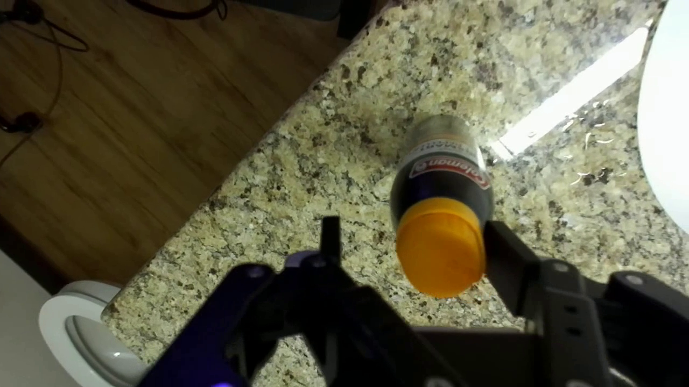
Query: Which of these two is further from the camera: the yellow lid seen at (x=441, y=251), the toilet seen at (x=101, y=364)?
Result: The toilet
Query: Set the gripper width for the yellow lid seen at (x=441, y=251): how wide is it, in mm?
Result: 32 millimetres
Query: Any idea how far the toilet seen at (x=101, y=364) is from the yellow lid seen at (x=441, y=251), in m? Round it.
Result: 1.44 metres
